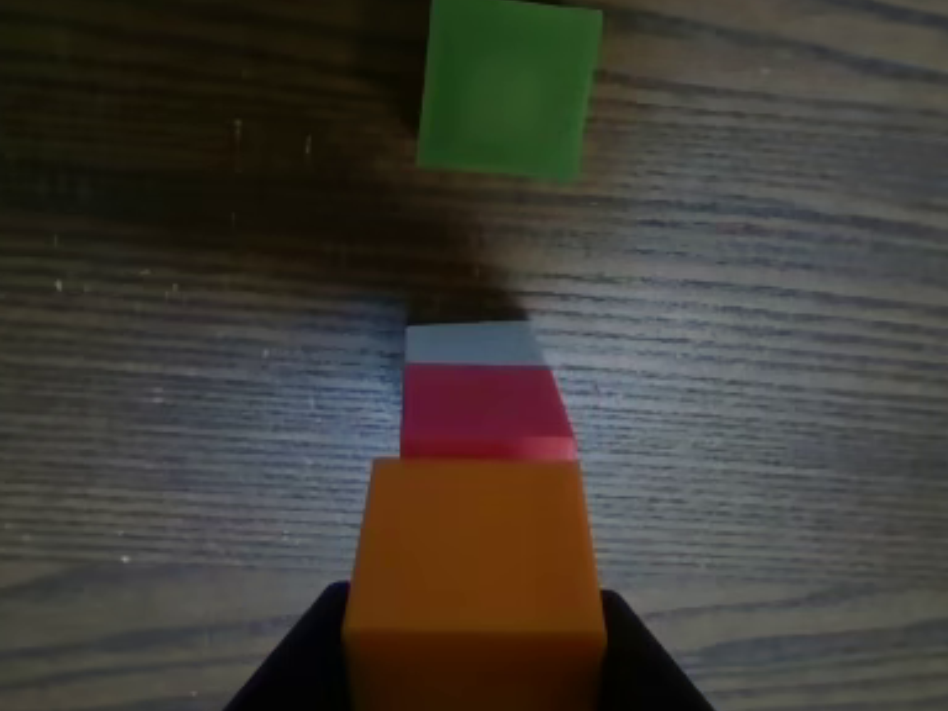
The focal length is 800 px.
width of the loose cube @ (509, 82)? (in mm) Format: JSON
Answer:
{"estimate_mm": 25}
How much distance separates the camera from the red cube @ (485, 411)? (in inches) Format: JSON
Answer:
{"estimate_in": 4.7}
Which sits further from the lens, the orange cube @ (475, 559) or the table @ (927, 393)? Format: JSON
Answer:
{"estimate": "table"}
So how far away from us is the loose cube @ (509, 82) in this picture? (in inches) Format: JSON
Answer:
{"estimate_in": 4.8}
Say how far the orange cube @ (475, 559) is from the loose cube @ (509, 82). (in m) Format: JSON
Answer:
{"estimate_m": 0.073}
